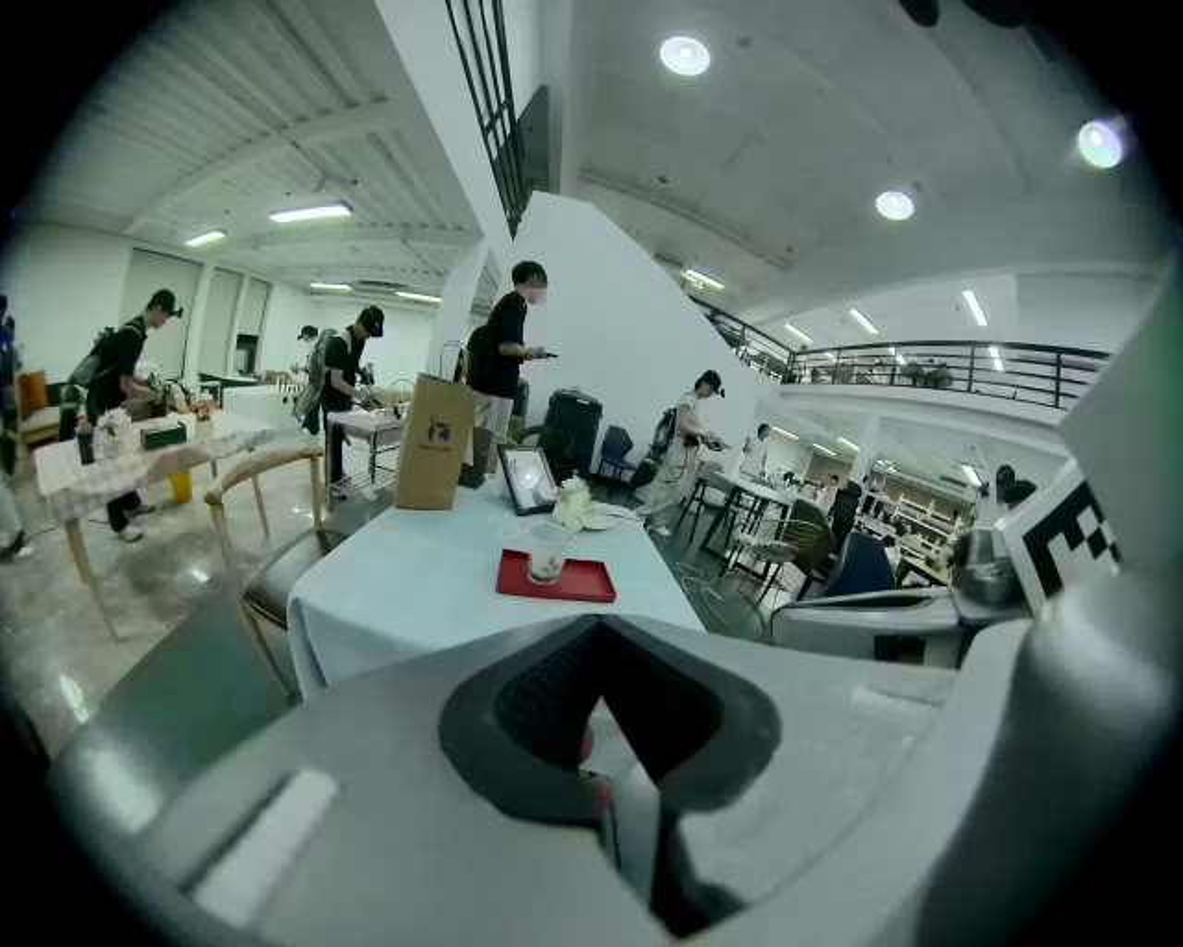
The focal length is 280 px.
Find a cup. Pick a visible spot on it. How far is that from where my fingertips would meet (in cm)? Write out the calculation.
Where the fingertips would meet: at (613, 605), depth ≈ 11.0 cm
Cup: at (546, 553), depth ≈ 41.0 cm
Ahead = object depth − fingertip depth = 41.0 − 11.0 = 30.0 cm
Right of the fingertips ≈ -8.1 cm
Down from the fingertips ≈ 6.3 cm
Straight-line distance = √(ahead² + right² + down²) = √(30.0² + (-8.1)² + 6.3²) = 31.7 cm
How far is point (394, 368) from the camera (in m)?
3.82
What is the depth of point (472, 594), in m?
0.37
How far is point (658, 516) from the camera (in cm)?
250.5
